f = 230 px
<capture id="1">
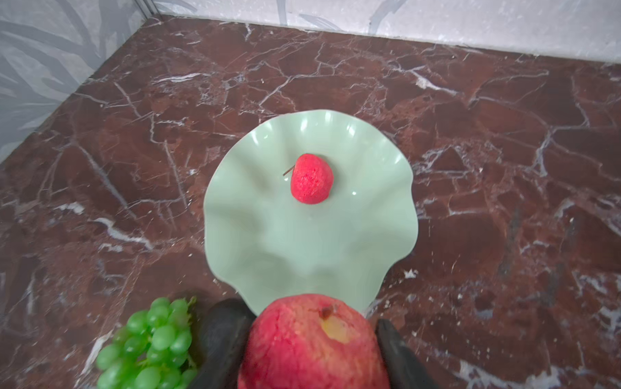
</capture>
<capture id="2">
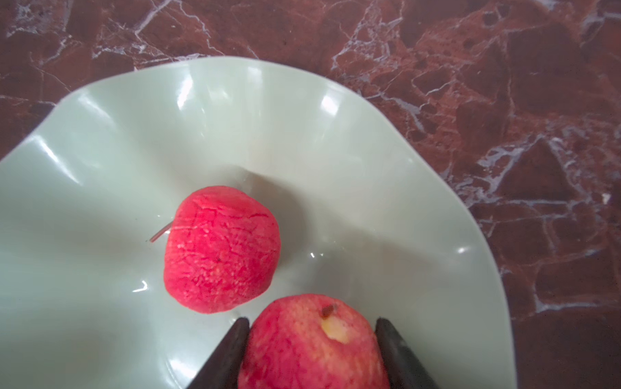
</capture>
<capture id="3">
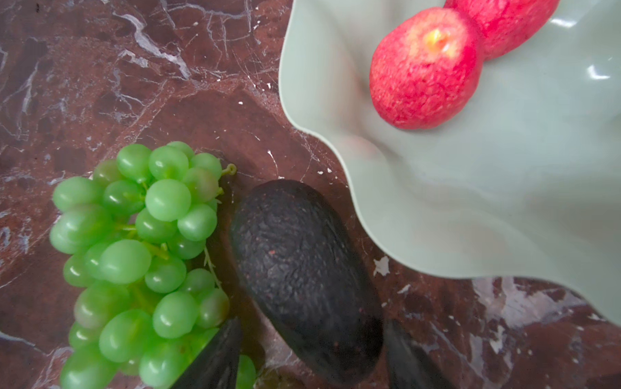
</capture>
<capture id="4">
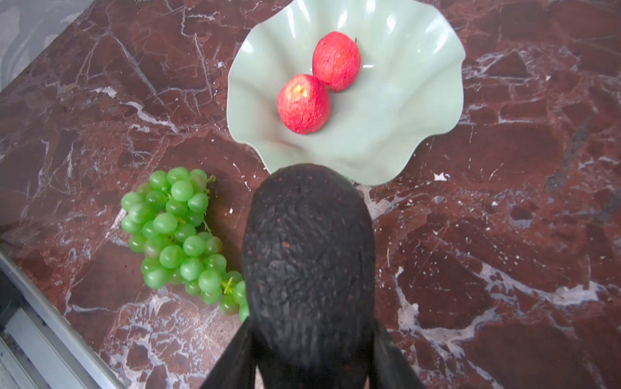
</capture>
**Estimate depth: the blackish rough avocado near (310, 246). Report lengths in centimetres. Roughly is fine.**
The blackish rough avocado near (310, 246) sits about 8cm away.

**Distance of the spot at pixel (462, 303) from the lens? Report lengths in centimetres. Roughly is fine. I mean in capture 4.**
That's 20cm.

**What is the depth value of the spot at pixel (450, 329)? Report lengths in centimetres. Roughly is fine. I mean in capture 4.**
It's roughly 19cm from the lens.

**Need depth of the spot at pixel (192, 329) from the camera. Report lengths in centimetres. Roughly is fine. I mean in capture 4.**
Approximately 22cm.

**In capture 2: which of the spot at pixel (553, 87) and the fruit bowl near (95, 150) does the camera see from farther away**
It would be the spot at pixel (553, 87).

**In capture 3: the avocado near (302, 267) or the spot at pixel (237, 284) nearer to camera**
Pretty sure it's the avocado near (302, 267).

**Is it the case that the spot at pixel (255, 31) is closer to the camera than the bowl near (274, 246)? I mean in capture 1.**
no

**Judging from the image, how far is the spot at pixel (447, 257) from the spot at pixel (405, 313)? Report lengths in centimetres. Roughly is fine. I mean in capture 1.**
Somewhere around 8cm.

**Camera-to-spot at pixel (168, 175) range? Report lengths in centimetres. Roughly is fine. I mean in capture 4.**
It's about 23cm away.

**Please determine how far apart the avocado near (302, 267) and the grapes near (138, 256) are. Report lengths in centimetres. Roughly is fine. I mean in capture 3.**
Roughly 7cm.

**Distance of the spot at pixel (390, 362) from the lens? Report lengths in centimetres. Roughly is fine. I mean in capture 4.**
Looks like 7cm.

